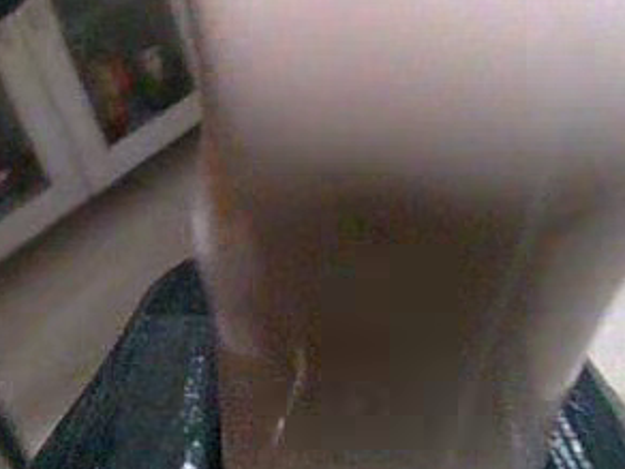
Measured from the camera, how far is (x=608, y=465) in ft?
0.207

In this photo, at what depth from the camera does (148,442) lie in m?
0.060

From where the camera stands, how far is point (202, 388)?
0.063 metres

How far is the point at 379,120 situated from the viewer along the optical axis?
0.052 metres

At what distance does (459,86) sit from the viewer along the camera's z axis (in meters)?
0.050
